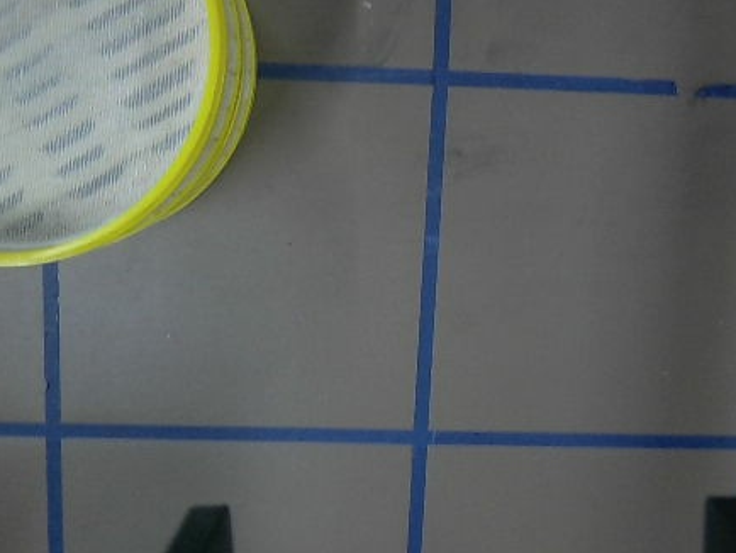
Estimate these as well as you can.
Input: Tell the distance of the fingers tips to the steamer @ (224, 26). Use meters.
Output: 0.276
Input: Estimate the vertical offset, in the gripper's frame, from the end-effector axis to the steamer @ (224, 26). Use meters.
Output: 0.134 up
